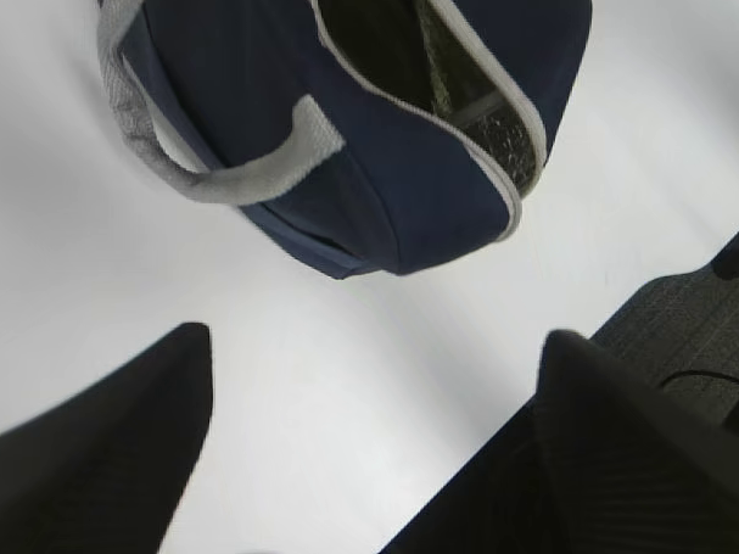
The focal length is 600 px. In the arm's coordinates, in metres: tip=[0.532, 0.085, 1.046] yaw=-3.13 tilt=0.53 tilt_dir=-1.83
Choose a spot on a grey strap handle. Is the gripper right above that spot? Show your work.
Grey strap handle: pixel (267, 177)
Going straight down, the gripper lands at: (312, 348)
Error right in the image ≈ -0.027 m
Error up in the image ≈ 0.070 m
Image right, in the arm's axes = (cos(yaw), sin(yaw)) = (cos(-3.13), sin(-3.13)) = (-1.000, -0.012)
Image up, in the arm's axes = (-sin(yaw), cos(yaw)) = (0.012, -1.000)
Move = error right × image right + error up × image up = -0.027 × (-1.000, -0.012) + 0.070 × (0.012, -1.000) = (0.028, -0.070) m
New position = tip + move = (0.532, 0.085) + (0.028, -0.070) = (0.560, 0.015) m
Distance to move = √(0.028² + (-0.070)²) = 0.075 m
Lined up (within 0.02 m)? 0.075 ≥ 0.02, so no
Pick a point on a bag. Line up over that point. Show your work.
Bag: pixel (375, 110)
Going straight down, the gripper lands at: (312, 348)
Error right in the image ≈ 0.008 m
Error up in the image ≈ 0.085 m
Image right, in the arm's axes = (cos(yaw), sin(yaw)) = (cos(-3.13), sin(-3.13)) = (-1.000, -0.012)
Image up, in the arm's axes = (-sin(yaw), cos(yaw)) = (0.012, -1.000)
Move = error right × image right + error up × image up = 0.008 × (-1.000, -0.012) + 0.085 × (0.012, -1.000) = (-0.007, -0.085) m
New position = tip + move = (0.532, 0.085) + (-0.007, -0.085) = (0.525, 0.000) m
Distance to move = √((-0.007)² + (-0.085)²) = 0.085 m
Lined up before moving (within 0.02 m)? 0.085 ≥ 0.02, so no
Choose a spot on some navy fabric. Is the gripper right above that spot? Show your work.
Navy fabric: pixel (530, 15)
Going straight down, the gripper lands at: (312, 348)
Error right in the image ≈ 0.078 m
Error up in the image ≈ 0.142 m
Image right, in the arm's axes = (cos(yaw), sin(yaw)) = (cos(-3.13), sin(-3.13)) = (-1.000, -0.012)
Image up, in the arm's axes = (-sin(yaw), cos(yaw)) = (0.012, -1.000)
Move = error right × image right + error up × image up = 0.078 × (-1.000, -0.012) + 0.142 × (0.012, -1.000) = (-0.076, -0.143) m
New position = tip + move = (0.532, 0.085) + (-0.076, -0.143) = (0.456, -0.058) m
Distance to move = √((-0.076)² + (-0.143)²) = 0.162 m
Lined up (within 0.02 m)? 0.162 ≥ 0.02, so no
